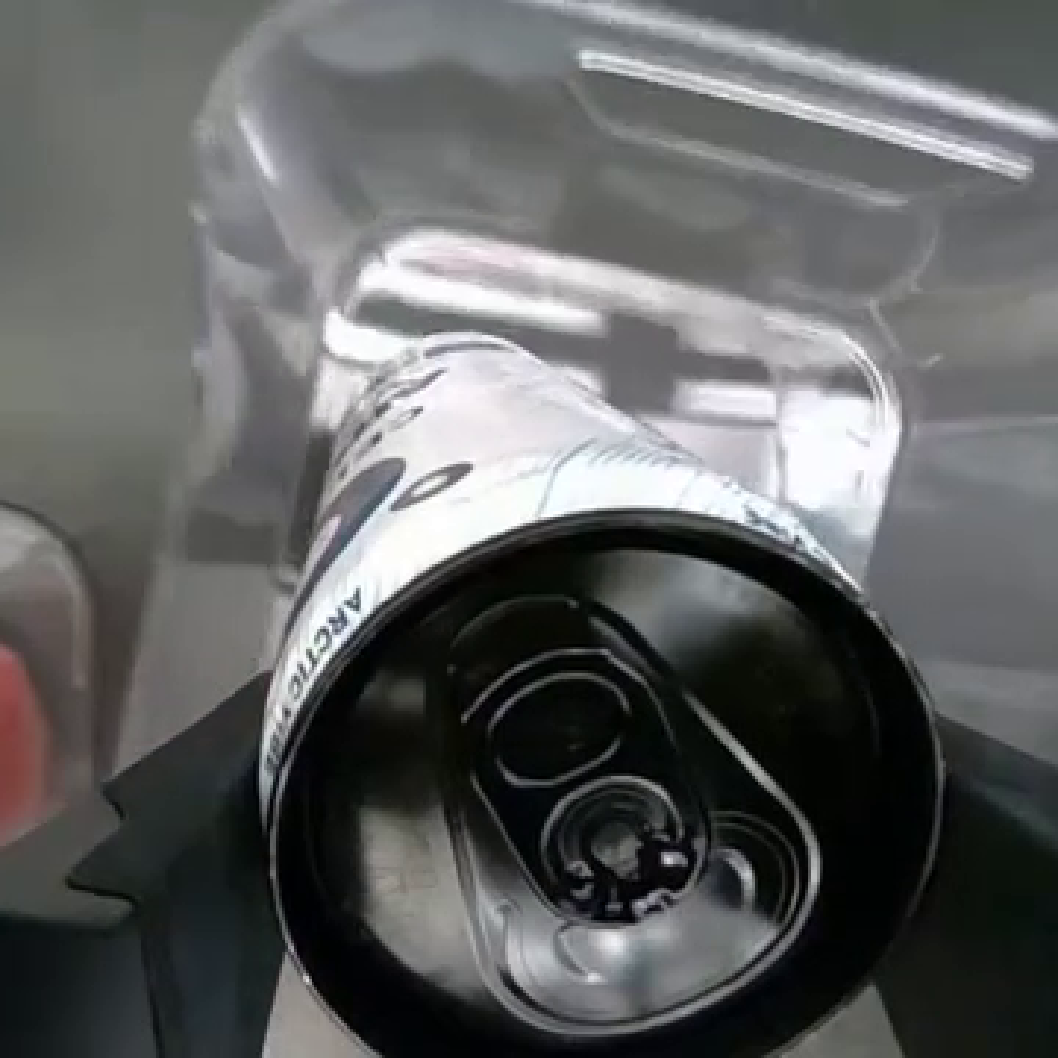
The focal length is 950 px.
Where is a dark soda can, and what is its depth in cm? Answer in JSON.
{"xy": [603, 750], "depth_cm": 7.4}
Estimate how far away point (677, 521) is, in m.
0.071
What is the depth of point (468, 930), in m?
0.075
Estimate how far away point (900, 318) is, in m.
0.246
